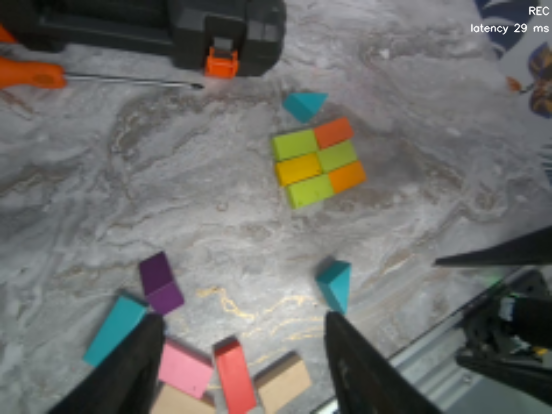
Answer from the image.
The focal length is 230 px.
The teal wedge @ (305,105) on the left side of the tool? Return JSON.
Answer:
{"result": false}
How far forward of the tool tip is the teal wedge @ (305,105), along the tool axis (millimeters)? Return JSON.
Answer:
{"result_mm": 253}
